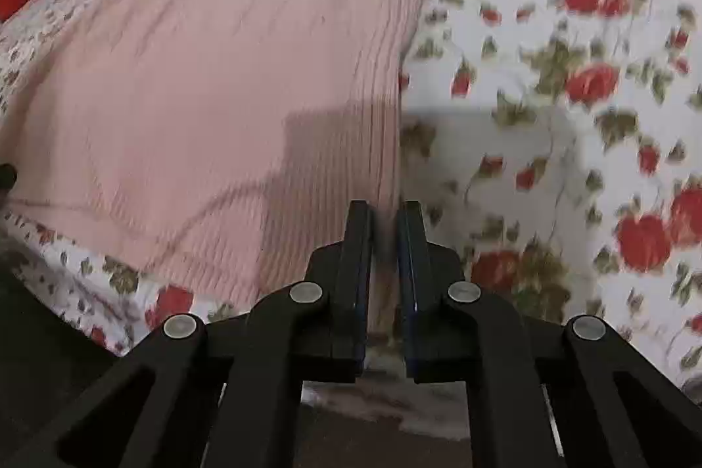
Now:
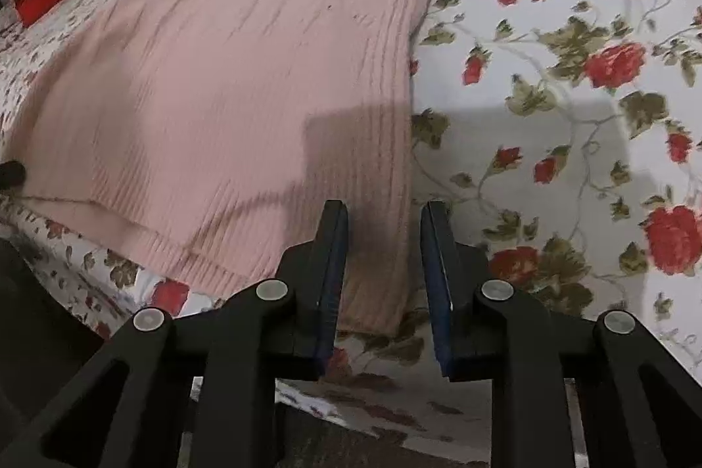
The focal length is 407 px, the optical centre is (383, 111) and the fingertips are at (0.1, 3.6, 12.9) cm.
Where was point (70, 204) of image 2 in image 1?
[61, 209]
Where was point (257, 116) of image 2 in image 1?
[254, 129]
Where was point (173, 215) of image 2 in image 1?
[172, 221]
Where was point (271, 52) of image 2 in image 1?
[265, 66]
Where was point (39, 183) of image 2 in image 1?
[28, 186]
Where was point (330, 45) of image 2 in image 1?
[324, 59]
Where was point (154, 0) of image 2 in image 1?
[141, 1]
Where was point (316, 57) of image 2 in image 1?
[310, 71]
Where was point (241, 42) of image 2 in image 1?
[233, 56]
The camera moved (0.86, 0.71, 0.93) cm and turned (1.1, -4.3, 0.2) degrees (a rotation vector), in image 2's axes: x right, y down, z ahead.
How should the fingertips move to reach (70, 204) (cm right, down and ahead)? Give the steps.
Match in image 1: (61, 209)
Lens distortion: significant, but it mostly cancels in the depth
Corrected for the turn = (61, 209) rotated by (-1.1, 4.3, -0.2) degrees = (107, 213)
Parallax in x = 107 − 70 = 37 px
Pixels from centre = 107 − 383 = -276 px
Depth = (focal length × move right − pixels from centre × move ahead) / parallax = (407 × 0.86 − (-276) × 0.93) / 37 = (350.02 − (-256.68)) / 37 = 606.7 / 37 = 16.4 cm
Right of the camera ≈ -16.7 cm
Down from the camera ≈ 5.0 cm
Offset = (right, down, depth) − fingertips = (-16.7, 5.0, 16.4) − (0.1, 3.6, 12.9) = (-16.8, 1.4, 3.5) cm
If I closed now, would that point be between the fingertips? no
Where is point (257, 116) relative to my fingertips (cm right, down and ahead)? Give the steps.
Match in image 1: (254, 129)
Lens distortion: small
Corrected for the turn = (254, 129) rotated by (-1.1, 4.3, -0.2) degrees = (287, 137)
Parallax in x = 287 − 257 = 30 px
Pixels from centre = 287 − 383 = -96 px
Depth = (focal length × move right − pixels from centre × move ahead) / parallax = (407 × 0.86 − (-96) × 0.93) / 30 = (350.02 − (-89.28)) / 30 = 439.3 / 30 = 14.6 cm
Right of the camera ≈ -4.7 cm
Down from the camera ≈ 0.2 cm
Offset = (right, down, depth) − fingertips = (-4.7, 0.2, 14.6) − (0.1, 3.6, 12.9) = (-4.8, -3.4, 1.7) cm
If I closed now, would that point be between the fingertips? no
